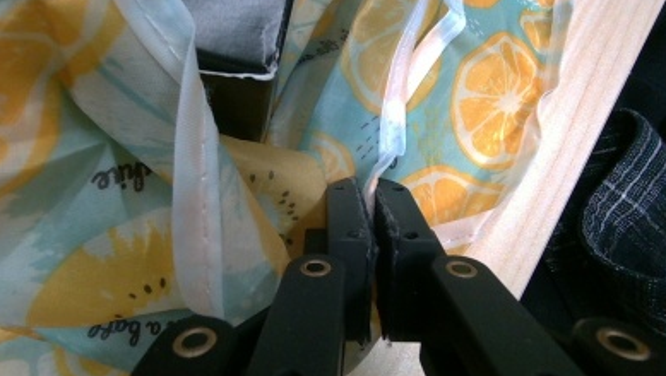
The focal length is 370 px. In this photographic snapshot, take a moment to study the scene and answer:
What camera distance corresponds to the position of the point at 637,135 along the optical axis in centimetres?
16.5

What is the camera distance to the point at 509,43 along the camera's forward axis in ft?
0.450

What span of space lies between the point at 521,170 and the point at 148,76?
0.394ft

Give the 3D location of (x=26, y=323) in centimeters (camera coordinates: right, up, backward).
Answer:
(-6.2, -2.8, -7.5)

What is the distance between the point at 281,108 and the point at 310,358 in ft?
0.224

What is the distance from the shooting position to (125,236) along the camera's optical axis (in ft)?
0.297

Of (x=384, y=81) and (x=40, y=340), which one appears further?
(x=384, y=81)

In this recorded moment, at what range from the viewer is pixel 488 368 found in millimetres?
48

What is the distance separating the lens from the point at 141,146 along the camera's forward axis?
0.253 ft

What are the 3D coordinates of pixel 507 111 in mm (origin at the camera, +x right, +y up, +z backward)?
(63, 28, -134)

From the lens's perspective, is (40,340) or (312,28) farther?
(312,28)

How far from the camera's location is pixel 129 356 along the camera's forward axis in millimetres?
80

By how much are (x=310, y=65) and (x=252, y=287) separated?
0.070 m

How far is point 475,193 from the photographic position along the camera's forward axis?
127mm

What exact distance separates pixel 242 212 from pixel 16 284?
0.152 feet

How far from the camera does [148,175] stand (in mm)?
90

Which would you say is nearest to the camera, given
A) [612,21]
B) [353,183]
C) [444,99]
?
[353,183]
